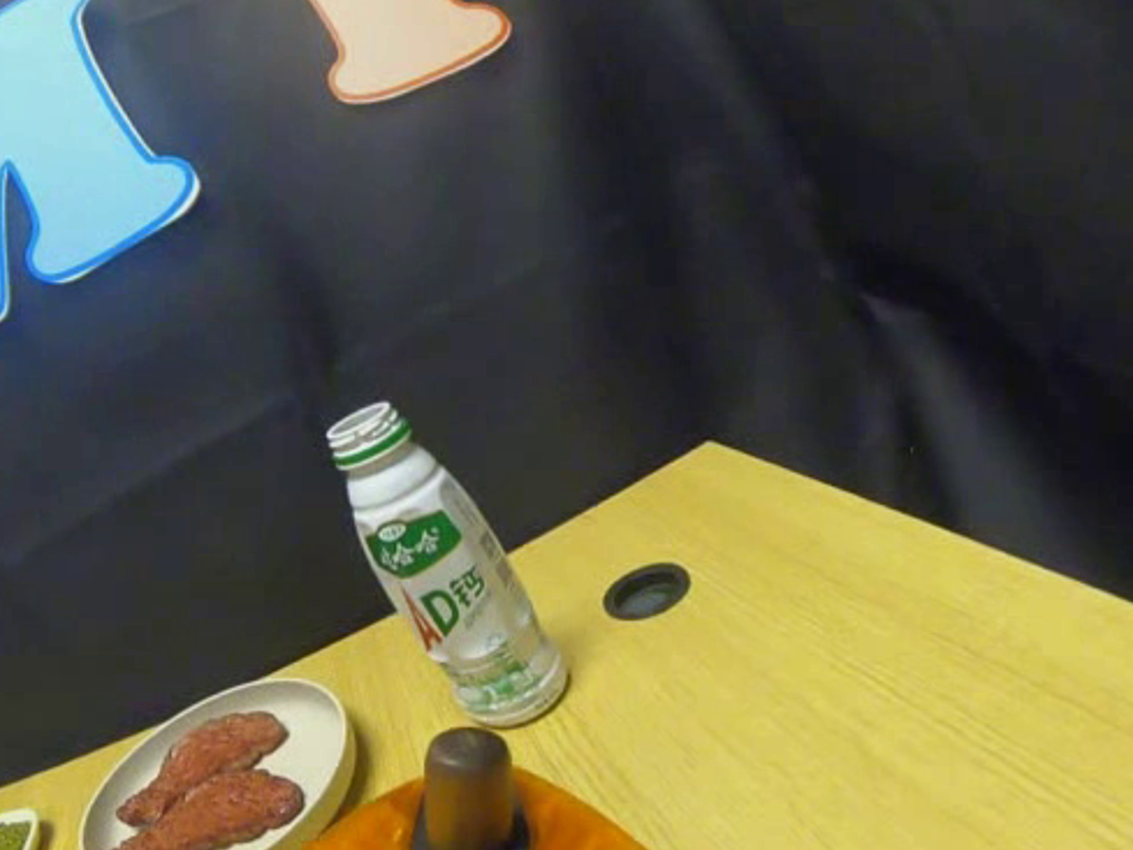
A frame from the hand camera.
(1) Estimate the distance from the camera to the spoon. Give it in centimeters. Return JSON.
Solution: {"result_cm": 10.7}
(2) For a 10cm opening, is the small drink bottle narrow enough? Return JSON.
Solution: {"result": true}
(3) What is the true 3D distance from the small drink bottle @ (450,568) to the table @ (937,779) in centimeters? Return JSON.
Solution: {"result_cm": 23.3}
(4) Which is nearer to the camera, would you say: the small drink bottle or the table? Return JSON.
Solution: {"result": "table"}
